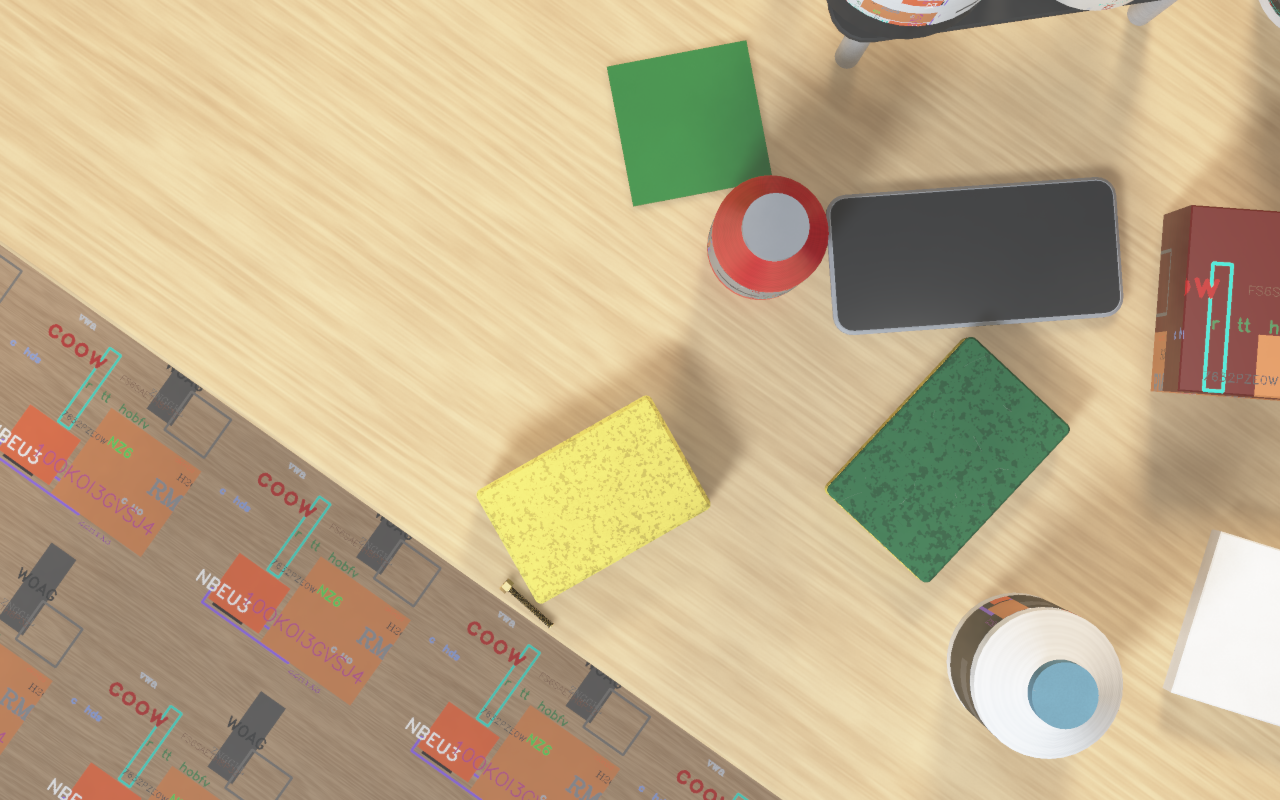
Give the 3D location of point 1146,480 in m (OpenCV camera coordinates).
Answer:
(0.257, 0.041, 1.263)

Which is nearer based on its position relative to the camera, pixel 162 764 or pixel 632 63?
pixel 632 63

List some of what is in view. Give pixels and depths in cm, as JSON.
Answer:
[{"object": "phone", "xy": [974, 256], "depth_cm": 125.5}, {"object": "bottle", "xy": [1035, 675], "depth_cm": 112.0}]

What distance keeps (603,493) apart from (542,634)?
2.558 feet

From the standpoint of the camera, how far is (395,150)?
1.263 m

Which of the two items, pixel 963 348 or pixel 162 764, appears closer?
pixel 963 348

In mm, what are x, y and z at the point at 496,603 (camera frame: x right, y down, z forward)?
(-115, 163, 1989)

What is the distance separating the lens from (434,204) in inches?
49.74

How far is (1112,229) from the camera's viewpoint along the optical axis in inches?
49.41

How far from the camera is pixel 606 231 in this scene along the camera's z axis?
1263mm

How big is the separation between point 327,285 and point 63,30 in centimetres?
18.6

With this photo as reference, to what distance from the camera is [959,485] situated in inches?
48.79

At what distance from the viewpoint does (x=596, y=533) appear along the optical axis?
48.23 inches

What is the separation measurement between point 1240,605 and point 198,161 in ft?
1.871

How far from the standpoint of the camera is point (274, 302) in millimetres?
1263

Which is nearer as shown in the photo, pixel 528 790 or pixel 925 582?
pixel 925 582

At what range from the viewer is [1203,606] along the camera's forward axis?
1242mm

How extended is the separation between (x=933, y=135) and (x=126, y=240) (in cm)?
41.3
